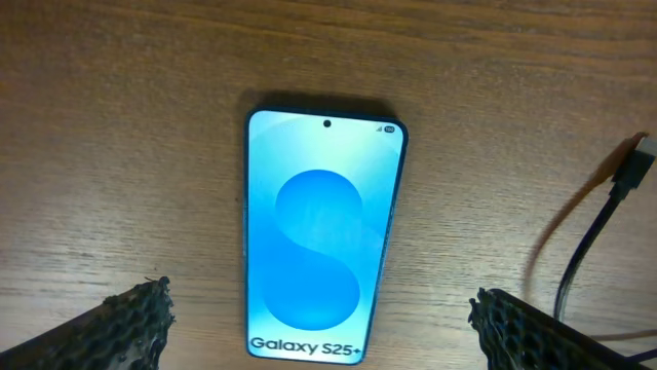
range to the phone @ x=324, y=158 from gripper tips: 3.1 in
